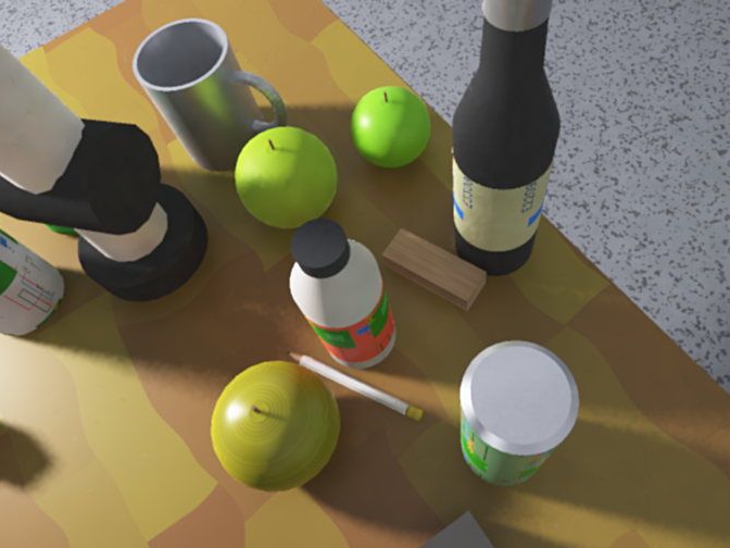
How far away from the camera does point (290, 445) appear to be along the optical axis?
33.0 centimetres

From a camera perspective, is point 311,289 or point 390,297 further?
point 390,297

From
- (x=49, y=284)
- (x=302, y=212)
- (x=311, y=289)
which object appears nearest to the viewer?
(x=311, y=289)

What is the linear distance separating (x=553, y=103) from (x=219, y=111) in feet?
0.88

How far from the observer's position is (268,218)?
1.428ft

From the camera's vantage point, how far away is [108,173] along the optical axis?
36.2cm

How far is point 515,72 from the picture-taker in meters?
0.27

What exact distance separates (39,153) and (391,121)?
0.24 metres

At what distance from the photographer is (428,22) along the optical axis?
167.8cm

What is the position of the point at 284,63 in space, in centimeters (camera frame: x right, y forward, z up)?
(-7.9, 56.2, 20.6)

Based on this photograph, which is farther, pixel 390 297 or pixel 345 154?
pixel 345 154

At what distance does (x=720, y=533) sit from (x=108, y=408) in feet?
1.37

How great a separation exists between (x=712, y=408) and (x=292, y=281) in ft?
0.93

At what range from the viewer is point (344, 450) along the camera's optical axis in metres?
0.39

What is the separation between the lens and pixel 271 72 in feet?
1.84

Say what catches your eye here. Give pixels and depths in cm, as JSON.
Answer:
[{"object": "bottle", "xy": [504, 139], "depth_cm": 29.6}, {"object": "pencil", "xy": [359, 386], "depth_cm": 40.1}, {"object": "mug", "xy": [209, 101], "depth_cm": 44.3}]

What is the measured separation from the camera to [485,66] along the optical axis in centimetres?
27.5

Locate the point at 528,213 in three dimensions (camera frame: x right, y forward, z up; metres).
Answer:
(0.103, 0.358, 0.038)
